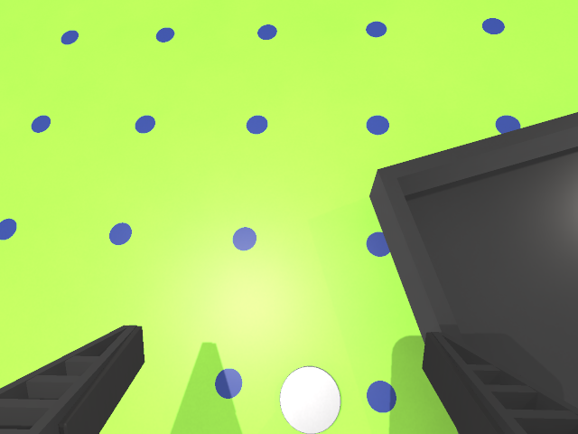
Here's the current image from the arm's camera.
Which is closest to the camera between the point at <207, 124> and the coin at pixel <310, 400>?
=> coin at pixel <310, 400>
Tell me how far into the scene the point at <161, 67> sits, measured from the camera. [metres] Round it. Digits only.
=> 0.16
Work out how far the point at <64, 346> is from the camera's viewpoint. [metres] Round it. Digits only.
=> 0.12
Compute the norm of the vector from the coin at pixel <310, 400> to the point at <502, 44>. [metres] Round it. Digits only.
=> 0.16
